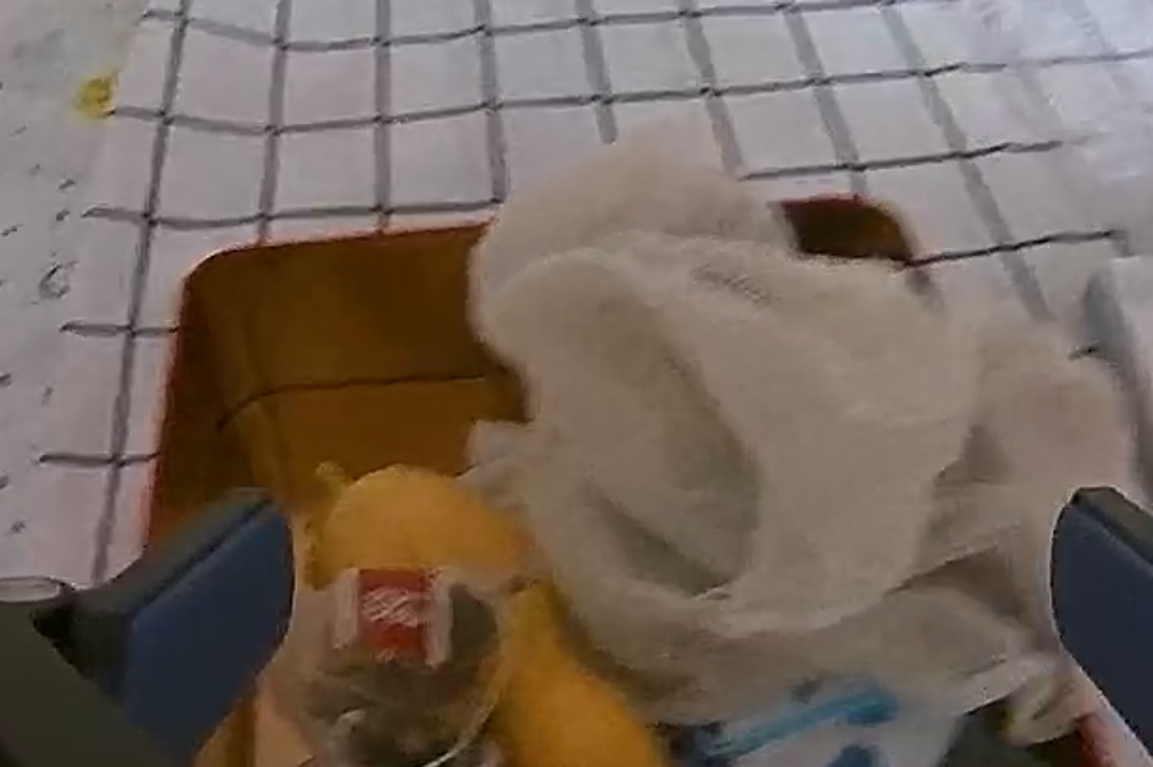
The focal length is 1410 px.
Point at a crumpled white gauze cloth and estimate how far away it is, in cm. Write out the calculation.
Pixel: (764, 408)
Edges: (660, 713), (881, 258)
Span in pixels = sqrt((881 - 660)**2 + (713 - 258)**2) = 506 px
Real span ~ 10.7 cm
Depth = focal length * real span / span in pixels = 1410 * 10.7 / 506 = 29.8 cm
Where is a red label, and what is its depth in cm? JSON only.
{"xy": [395, 608], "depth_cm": 24.9}
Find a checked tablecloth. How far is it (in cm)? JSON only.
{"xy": [873, 29], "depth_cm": 52.3}
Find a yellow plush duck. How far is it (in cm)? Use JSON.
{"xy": [529, 662], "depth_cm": 26.7}
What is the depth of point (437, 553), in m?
0.283
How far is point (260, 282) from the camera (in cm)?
33.9
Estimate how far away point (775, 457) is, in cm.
27.2
